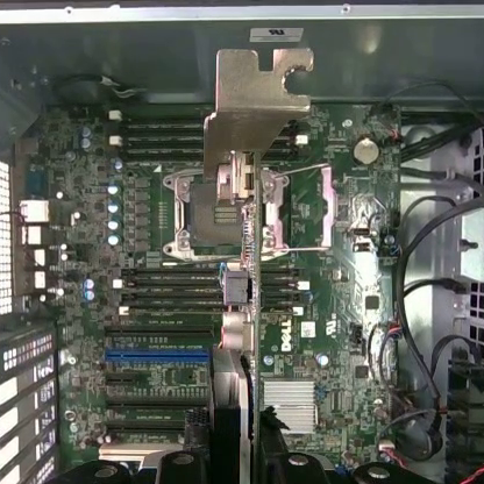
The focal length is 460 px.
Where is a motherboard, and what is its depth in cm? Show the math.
Location: (144, 284)
Edge pixels: (38, 286), (391, 285)
Apparent size = sqrt((391 - 38)^2 + (286 - 285)^2) = 353 px
Real size ≈ 28.9 cm
Distance = focal length * real size / apparent size = 460 * 28.9 / 353 = 37.7 cm
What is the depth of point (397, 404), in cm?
37.9
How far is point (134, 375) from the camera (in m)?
0.386
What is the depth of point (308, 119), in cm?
36.4
